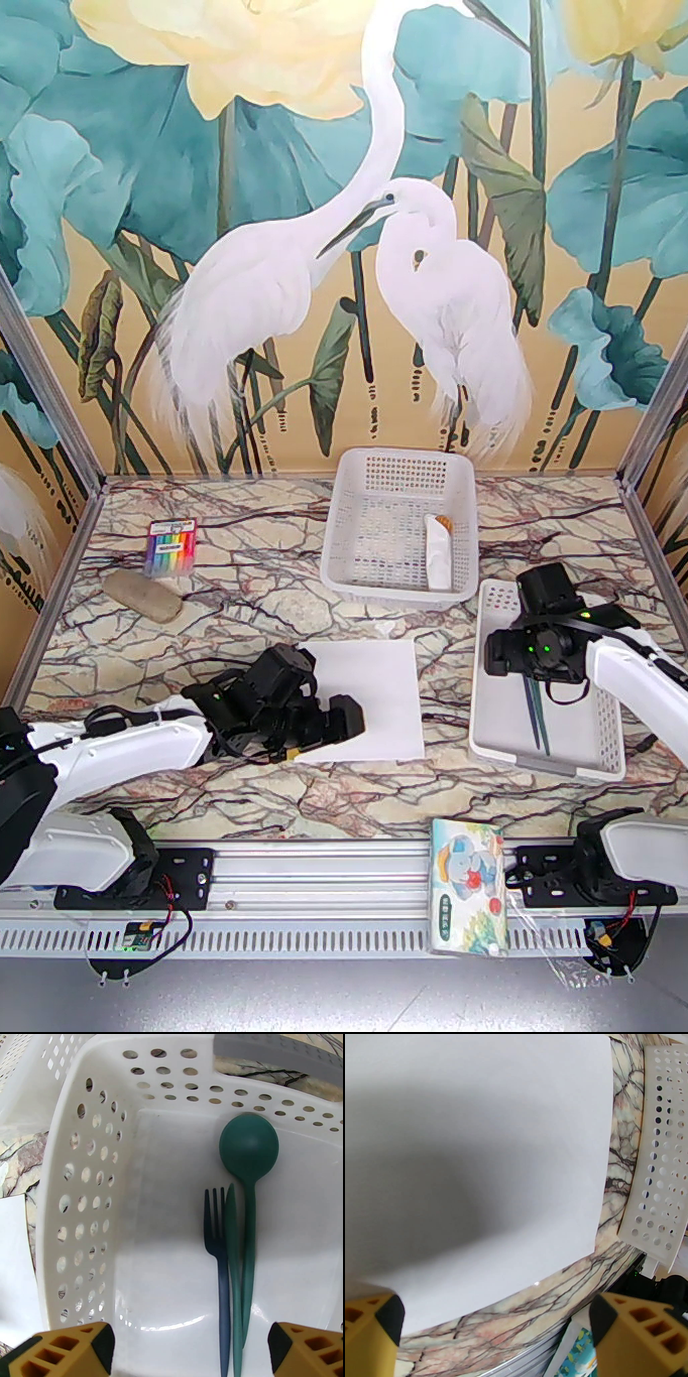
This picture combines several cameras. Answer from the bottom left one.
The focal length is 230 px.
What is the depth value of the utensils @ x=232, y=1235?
149 mm.

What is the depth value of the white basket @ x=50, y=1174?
80 mm.

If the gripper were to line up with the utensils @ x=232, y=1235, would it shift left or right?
Right.

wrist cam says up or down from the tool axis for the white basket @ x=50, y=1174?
Up.

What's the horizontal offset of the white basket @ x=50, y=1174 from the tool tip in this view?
Left: 63 mm.

